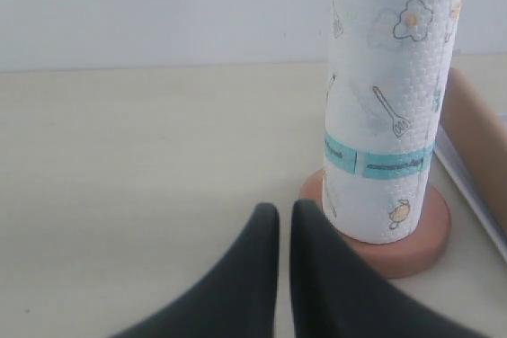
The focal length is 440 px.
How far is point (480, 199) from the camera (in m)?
0.412
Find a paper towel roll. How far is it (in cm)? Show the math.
Position in the image: (395, 75)
Opposite edges: (328, 87), (444, 93)
Apparent span = sqrt((444 - 328)**2 + (93 - 87)**2) = 116 px
Real span ~ 7.0 cm
Distance = focal length * real span / apparent span = 440 * 7.0 / 116 = 26.6 cm
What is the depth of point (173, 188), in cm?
43.0
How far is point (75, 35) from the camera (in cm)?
62.7
